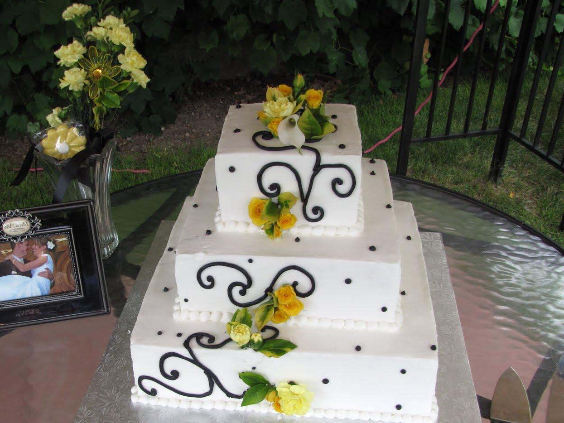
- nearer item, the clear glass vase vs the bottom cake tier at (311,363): the bottom cake tier
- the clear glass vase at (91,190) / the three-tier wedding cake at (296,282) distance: 41.4 centimeters
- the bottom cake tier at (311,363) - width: 36.7 centimeters
